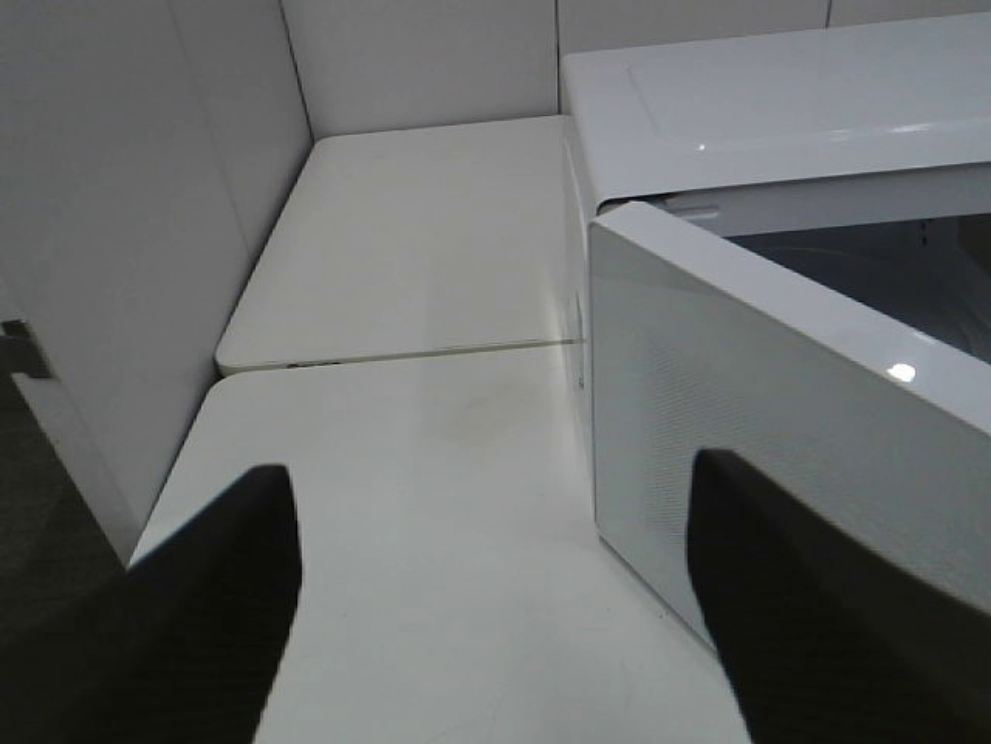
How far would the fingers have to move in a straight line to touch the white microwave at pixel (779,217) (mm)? Looks like 326 mm.
